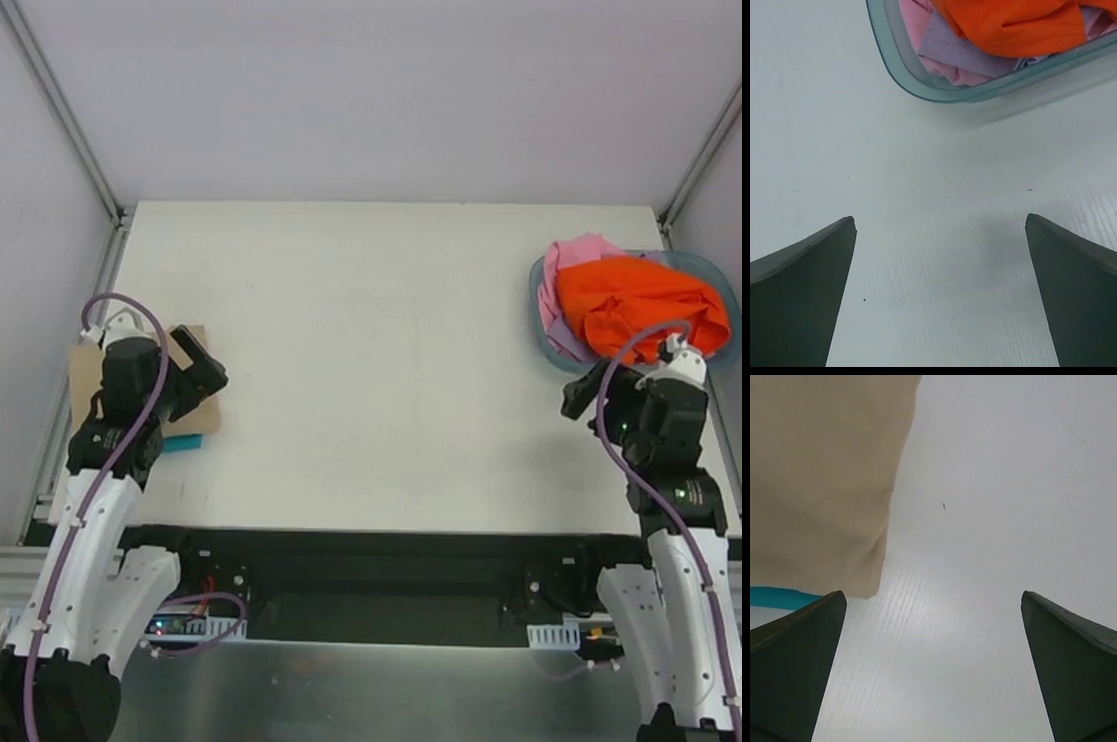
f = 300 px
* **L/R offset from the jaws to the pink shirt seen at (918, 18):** Left 2.4 cm
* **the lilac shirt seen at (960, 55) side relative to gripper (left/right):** Right
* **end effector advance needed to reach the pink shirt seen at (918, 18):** 24.7 cm
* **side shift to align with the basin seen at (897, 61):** Left 3.9 cm
